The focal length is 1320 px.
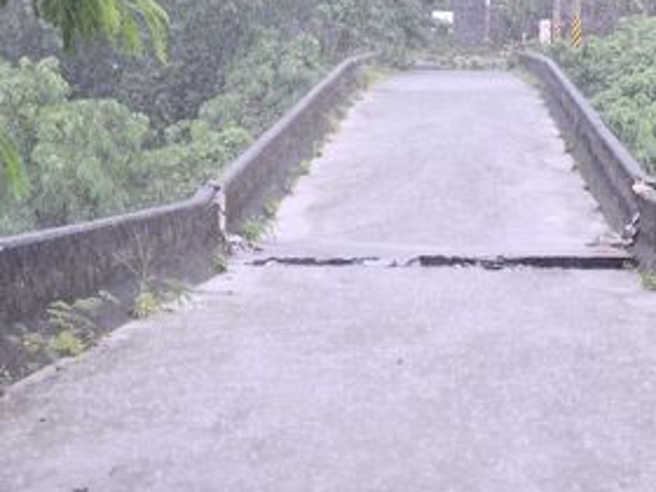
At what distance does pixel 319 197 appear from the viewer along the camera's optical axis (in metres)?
18.2

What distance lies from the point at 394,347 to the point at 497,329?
0.99m

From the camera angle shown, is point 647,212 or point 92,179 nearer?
point 647,212

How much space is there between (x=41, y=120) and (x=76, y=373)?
18344mm

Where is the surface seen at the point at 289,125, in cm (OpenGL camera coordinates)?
(-57, 181, -1991)

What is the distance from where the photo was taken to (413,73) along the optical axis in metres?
38.6

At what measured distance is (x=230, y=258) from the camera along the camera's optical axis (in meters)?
13.1

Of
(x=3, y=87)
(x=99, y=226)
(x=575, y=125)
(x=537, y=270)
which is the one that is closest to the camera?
(x=99, y=226)

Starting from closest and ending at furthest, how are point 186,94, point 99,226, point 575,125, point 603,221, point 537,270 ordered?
1. point 99,226
2. point 537,270
3. point 603,221
4. point 575,125
5. point 186,94

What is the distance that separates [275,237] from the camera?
15285mm

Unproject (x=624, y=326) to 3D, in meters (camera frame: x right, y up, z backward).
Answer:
(2.06, -0.56, -9.03)

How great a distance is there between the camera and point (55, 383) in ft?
23.8

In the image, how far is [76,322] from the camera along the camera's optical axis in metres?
8.34

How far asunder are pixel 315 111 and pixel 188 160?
13.3ft

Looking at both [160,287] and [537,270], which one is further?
[537,270]

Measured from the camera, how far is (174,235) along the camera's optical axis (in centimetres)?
1116

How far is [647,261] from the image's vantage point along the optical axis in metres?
12.1

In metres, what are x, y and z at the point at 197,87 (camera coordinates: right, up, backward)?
(-3.75, 4.60, -38.89)

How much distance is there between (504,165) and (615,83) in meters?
13.1

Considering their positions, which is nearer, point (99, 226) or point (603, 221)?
point (99, 226)

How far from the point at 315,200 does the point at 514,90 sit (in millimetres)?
14871

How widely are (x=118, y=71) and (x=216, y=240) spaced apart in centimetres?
2858

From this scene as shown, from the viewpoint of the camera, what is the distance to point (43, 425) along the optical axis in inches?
249
